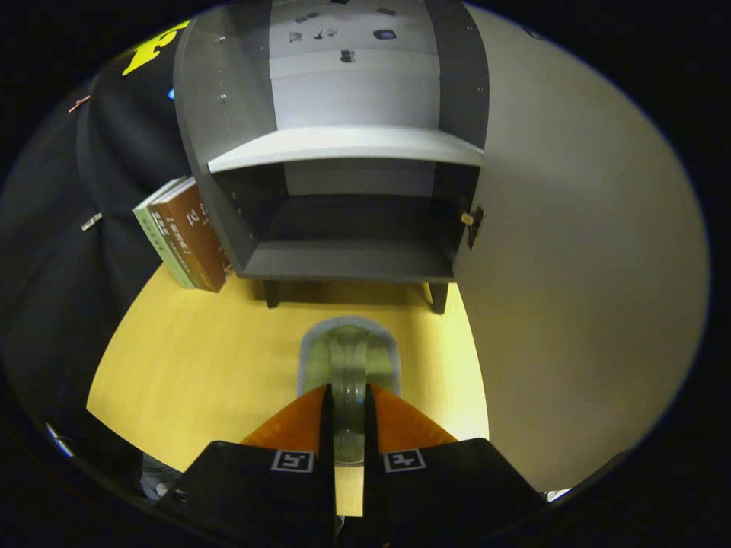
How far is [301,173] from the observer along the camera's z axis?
1.689ft

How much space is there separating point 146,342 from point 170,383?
14.4cm

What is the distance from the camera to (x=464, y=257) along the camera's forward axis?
0.315 m

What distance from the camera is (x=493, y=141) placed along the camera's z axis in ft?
0.663

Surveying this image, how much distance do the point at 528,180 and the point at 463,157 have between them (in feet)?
0.321

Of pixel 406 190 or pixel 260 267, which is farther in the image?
pixel 406 190

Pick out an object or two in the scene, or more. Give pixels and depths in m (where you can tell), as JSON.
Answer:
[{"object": "cabinet", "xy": [345, 198], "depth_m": 0.536}, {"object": "clear glass mug", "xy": [349, 358]}, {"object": "desk", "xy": [200, 365], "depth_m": 0.339}]

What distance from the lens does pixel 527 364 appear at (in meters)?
0.164

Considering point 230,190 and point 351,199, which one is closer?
point 230,190

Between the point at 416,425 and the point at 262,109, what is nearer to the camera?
the point at 416,425

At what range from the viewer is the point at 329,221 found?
46.1 centimetres

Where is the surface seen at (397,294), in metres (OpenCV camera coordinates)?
(0.060, 0.044, 0.470)

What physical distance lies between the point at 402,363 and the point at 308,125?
554mm

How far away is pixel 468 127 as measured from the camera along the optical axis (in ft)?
0.950

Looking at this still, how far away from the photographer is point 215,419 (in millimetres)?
268

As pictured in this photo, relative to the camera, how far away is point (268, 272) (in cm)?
35.7

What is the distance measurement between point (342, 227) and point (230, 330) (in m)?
0.303

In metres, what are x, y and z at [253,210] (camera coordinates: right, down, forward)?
(-0.187, -0.126, 0.381)
